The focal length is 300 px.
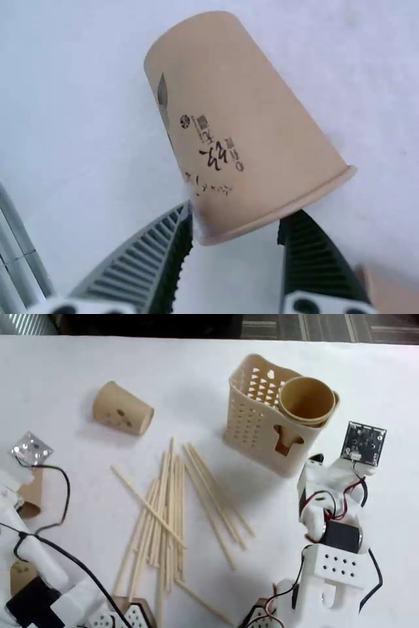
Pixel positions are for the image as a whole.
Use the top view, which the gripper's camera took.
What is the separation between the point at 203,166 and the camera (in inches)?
4.80

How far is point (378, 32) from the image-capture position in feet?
0.401

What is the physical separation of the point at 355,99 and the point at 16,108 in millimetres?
270

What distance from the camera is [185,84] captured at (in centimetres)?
13.0

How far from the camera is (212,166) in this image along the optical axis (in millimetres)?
119

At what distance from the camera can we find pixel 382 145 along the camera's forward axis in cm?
13.2

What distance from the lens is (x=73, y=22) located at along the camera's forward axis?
0.664 feet

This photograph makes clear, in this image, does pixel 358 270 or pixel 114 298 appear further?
pixel 358 270

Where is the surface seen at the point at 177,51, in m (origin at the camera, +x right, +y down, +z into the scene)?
(-0.012, -0.046, 0.135)

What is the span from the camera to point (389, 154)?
5.17 inches

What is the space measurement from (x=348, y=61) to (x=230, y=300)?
161mm

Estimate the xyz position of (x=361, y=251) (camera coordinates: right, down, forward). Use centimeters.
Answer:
(7.9, 4.9, 14.9)

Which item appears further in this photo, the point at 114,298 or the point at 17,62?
the point at 17,62

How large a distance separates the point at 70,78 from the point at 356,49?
18.5 cm

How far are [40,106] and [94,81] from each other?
0.071 m

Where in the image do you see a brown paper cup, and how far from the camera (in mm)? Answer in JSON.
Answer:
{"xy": [242, 130], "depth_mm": 115}

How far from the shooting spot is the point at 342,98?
13.4 centimetres
